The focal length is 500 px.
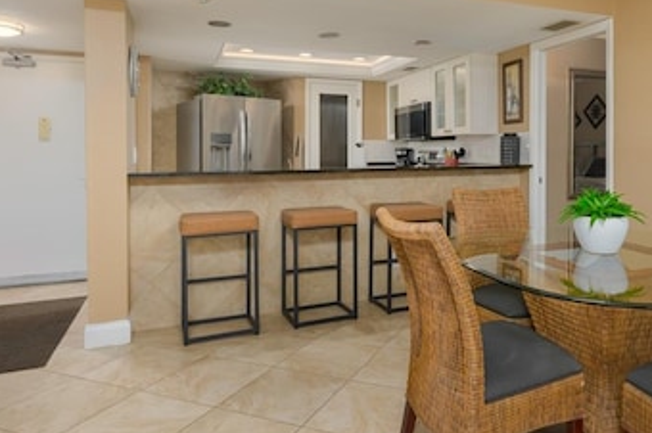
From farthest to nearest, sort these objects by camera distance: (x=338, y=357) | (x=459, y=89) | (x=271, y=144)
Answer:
(x=271, y=144)
(x=459, y=89)
(x=338, y=357)

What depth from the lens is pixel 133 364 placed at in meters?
3.03

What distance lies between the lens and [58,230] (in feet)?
16.2

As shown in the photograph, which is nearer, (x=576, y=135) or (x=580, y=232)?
(x=580, y=232)

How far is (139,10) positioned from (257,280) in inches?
77.4

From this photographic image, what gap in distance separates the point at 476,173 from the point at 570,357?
102 inches

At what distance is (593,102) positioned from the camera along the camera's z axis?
4472 millimetres

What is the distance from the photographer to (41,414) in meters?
2.56

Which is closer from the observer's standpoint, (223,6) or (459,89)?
(223,6)

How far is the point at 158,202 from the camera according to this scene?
3.41m

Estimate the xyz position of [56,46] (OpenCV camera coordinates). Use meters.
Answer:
(-2.31, -1.51, 4.51)

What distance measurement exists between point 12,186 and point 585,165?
5171 millimetres

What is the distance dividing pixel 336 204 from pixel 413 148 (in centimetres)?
282

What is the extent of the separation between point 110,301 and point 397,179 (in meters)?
2.08

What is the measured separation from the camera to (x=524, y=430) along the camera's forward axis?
5.20 feet

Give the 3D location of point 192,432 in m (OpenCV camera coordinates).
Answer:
(-0.52, 0.86, 2.32)

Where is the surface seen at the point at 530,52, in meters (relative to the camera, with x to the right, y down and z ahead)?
(1.81, -1.45, 4.04)

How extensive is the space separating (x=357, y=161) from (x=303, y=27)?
2.90m

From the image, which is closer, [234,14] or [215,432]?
[215,432]

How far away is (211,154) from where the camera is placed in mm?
5603

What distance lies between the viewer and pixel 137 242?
3.44 m

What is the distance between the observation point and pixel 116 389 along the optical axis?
2756mm

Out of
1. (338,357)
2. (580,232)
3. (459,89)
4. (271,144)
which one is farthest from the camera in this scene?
(271,144)
